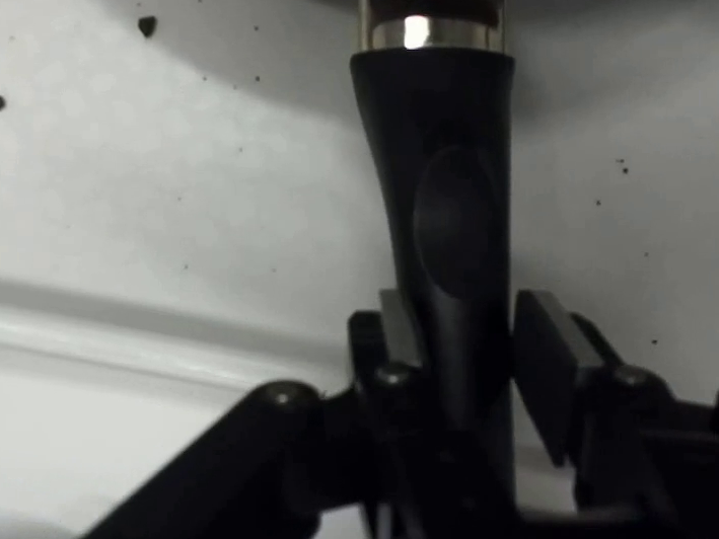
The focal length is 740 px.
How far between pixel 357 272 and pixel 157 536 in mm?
154

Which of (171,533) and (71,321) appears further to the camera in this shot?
(71,321)

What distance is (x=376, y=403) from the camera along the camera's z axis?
0.406 feet

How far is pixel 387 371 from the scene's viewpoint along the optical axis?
0.429 ft

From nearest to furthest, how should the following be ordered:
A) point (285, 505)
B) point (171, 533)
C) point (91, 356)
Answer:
point (171, 533) < point (285, 505) < point (91, 356)

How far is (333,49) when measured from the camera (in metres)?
0.24

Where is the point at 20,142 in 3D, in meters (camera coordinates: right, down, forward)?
(-0.107, -0.040, 0.230)

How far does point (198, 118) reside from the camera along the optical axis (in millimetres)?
234

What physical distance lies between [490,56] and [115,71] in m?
0.12

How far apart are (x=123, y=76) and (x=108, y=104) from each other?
0.01m

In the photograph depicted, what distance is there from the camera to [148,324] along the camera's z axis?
0.23 metres

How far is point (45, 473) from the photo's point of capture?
0.770 feet

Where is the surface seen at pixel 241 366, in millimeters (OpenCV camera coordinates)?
(-37, 30, 232)

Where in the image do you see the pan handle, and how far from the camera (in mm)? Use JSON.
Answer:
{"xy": [456, 219], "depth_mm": 175}

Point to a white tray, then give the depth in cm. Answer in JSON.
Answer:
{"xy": [82, 201], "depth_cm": 23.2}

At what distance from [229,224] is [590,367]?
135 millimetres

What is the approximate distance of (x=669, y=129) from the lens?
0.24m

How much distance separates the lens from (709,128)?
0.25 m

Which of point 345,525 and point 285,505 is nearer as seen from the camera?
point 285,505
